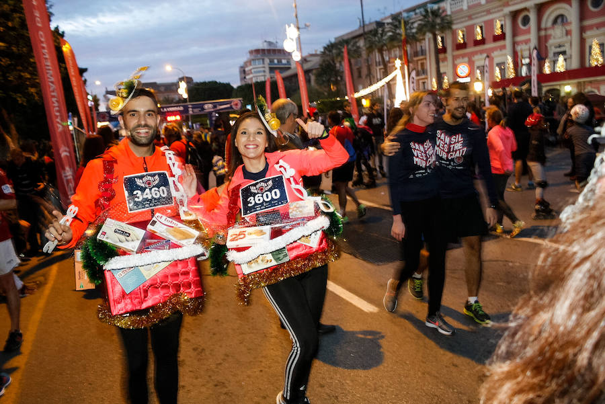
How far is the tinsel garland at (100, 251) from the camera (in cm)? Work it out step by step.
Opposite edges: (102, 224), (95, 286)
Physical size ≈ 33.2 cm
Apparent size = √((102 − 95)² + (286 − 224)²) = 62 px
Focal length ≈ 450 px
Depth = focal length × physical size ÷ apparent size = 450 × 33.2 ÷ 62 = 241.0 cm
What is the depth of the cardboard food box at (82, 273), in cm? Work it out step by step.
Opposite edges: (79, 249), (81, 291)
Physical size ≈ 24.9 cm
Apparent size = √((81 − 79)² + (291 − 249)²) = 42 px
Depth = focal length × physical size ÷ apparent size = 450 × 24.9 ÷ 42 = 266.8 cm
